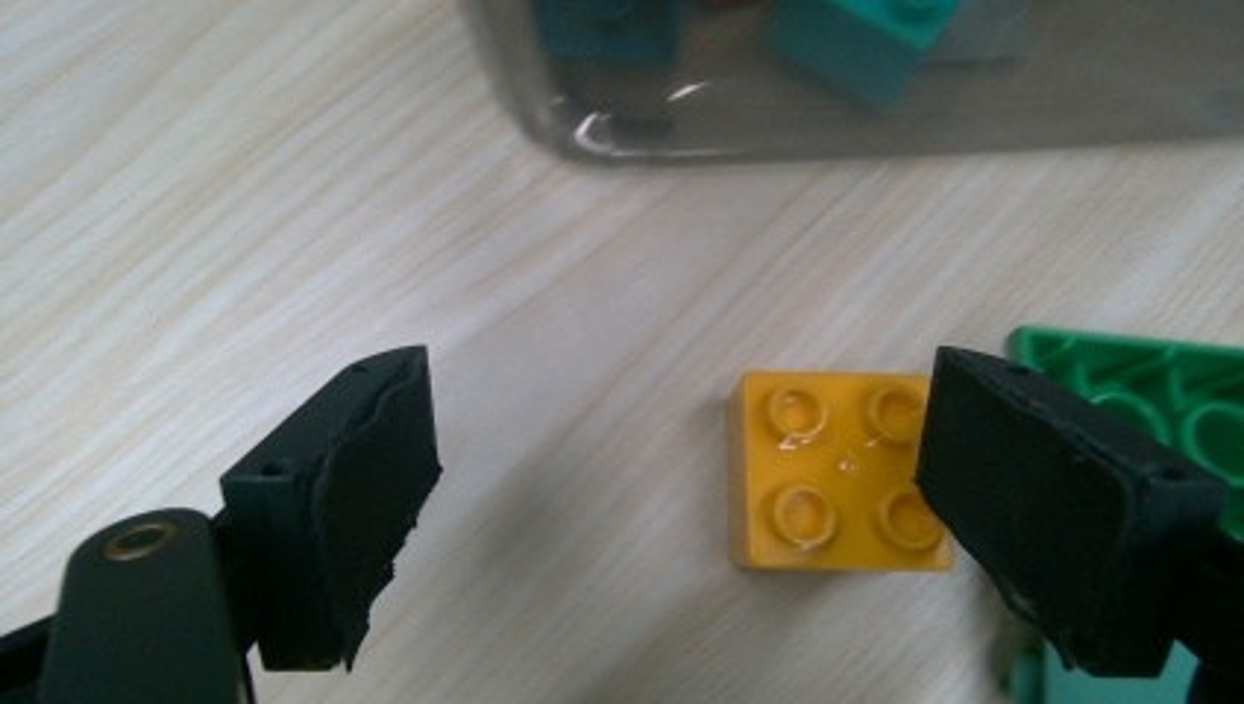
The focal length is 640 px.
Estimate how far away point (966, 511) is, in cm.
8.1
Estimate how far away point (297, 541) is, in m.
0.06
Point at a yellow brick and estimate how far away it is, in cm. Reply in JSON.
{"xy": [831, 511], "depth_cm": 9.8}
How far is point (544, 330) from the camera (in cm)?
13.0
